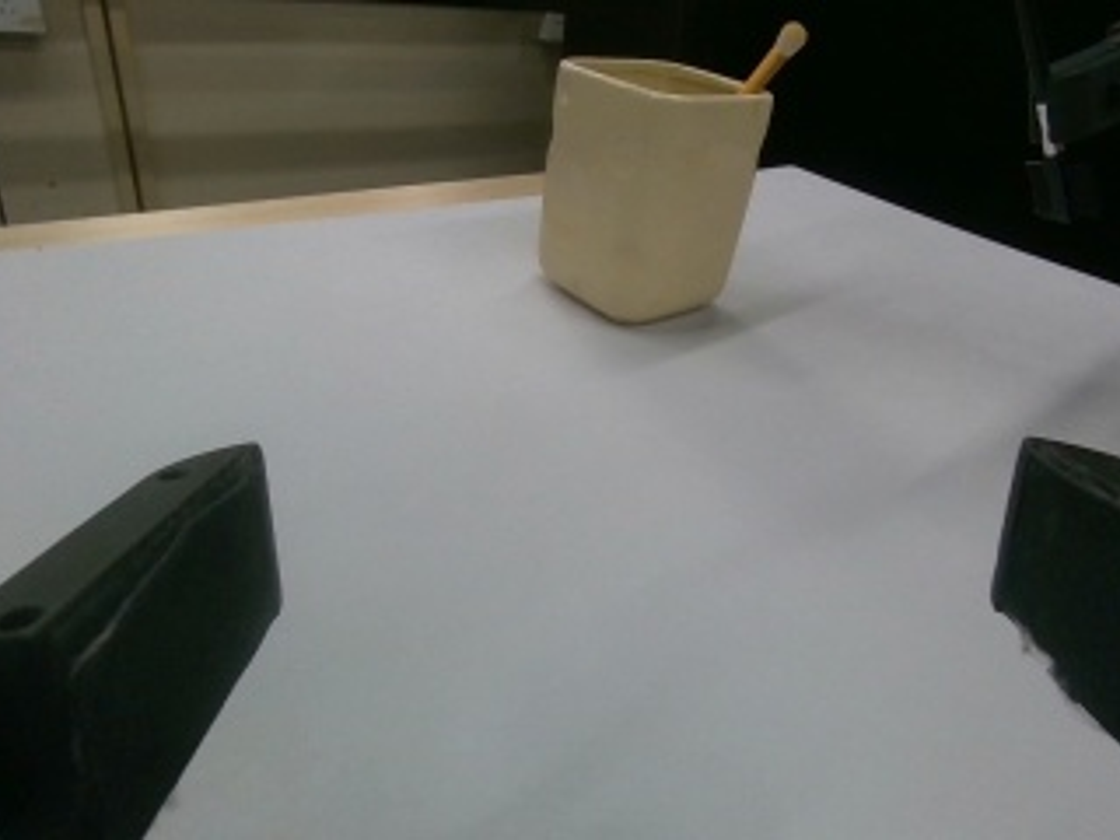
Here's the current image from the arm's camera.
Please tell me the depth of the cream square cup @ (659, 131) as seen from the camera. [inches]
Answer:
12.7 in
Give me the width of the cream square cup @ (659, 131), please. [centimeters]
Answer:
9.7 cm
